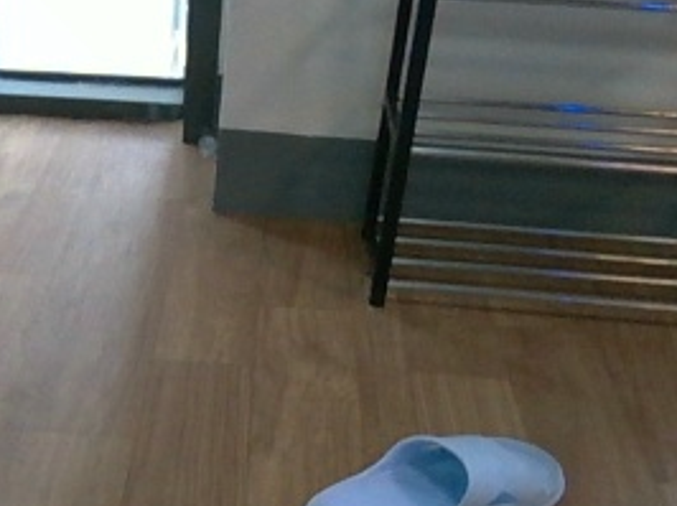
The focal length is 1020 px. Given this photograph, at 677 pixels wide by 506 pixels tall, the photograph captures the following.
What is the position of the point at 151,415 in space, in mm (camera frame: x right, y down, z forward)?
(-177, 154, 946)

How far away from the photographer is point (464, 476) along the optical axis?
34.59 inches

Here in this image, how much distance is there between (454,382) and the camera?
1.052m

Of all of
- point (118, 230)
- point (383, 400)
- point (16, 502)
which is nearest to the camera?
point (16, 502)

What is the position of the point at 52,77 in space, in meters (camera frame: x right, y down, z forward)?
(-0.524, -0.324, 1.844)

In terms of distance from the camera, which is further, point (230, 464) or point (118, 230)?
point (118, 230)

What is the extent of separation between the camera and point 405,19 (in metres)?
1.313

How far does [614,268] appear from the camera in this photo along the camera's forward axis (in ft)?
4.364

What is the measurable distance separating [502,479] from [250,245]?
1.745 feet

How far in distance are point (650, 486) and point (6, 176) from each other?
0.965 meters

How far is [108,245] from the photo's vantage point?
4.171 feet

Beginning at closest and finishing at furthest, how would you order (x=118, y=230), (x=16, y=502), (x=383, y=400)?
1. (x=16, y=502)
2. (x=383, y=400)
3. (x=118, y=230)

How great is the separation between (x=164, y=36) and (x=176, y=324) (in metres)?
0.966

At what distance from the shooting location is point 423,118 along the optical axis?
4.469 feet

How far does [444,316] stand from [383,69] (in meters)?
0.349

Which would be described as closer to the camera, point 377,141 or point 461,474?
point 461,474

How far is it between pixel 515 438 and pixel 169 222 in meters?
0.581

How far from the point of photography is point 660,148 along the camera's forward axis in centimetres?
136.4

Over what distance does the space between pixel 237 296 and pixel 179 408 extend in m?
0.242

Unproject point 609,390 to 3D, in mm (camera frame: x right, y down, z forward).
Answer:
(267, 141, 1074)

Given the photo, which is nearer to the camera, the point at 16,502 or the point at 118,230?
the point at 16,502

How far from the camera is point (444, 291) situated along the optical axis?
1229 millimetres

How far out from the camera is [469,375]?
107.0cm
